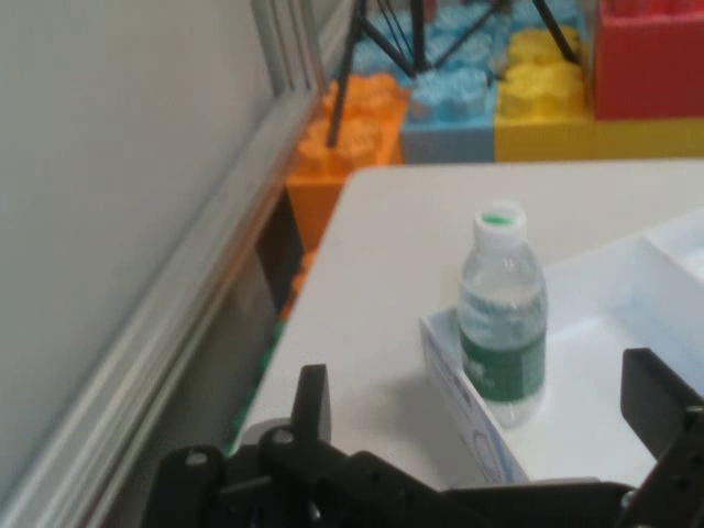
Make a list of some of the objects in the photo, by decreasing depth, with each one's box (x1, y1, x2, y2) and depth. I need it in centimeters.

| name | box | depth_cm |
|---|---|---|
| blue toy block | [369, 10, 437, 47] | 118.7 |
| blue toy block | [352, 40, 405, 78] | 117.4 |
| blue toy block | [427, 32, 494, 75] | 112.8 |
| orange toy block | [287, 74, 408, 252] | 104.6 |
| blue toy block | [400, 69, 497, 164] | 103.2 |
| yellow toy block | [494, 30, 594, 162] | 99.9 |
| yellow toy block | [593, 118, 704, 158] | 96.7 |
| black tripod | [327, 0, 578, 147] | 94.0 |
| red toy block | [594, 0, 704, 120] | 90.2 |
| white box | [420, 210, 704, 486] | 54.9 |
| clear plastic water bottle | [458, 202, 548, 427] | 42.1 |

